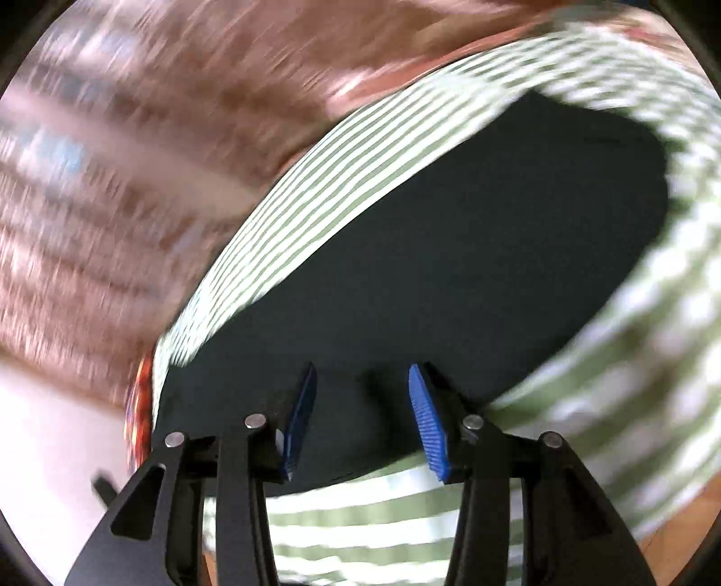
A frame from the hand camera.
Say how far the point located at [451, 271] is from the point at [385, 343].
Best guess: 57 millimeters.
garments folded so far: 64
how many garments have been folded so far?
64 garments
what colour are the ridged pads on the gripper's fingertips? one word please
blue
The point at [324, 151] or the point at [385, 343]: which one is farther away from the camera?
That would be the point at [324, 151].
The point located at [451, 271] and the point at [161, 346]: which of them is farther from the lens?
The point at [161, 346].
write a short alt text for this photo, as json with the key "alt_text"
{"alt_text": "a two-fingered gripper above a dark piece of fabric lying on a checked cloth"}
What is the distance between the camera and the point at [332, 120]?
It's roughly 412 millimeters from the lens.
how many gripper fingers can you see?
there are two gripper fingers in view.
